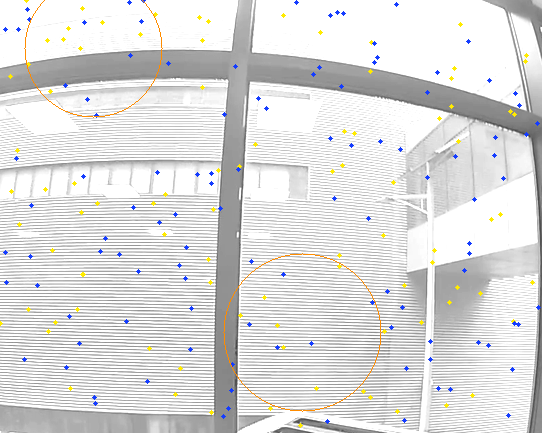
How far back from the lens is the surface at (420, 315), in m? 1.29
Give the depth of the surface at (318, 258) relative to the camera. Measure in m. 1.31
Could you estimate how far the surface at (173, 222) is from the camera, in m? 1.35
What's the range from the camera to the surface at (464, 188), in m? 1.46
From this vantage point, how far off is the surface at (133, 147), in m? 1.41
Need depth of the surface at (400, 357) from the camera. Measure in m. 1.25
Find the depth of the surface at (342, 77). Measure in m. 1.46
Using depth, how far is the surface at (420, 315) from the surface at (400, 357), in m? 0.19
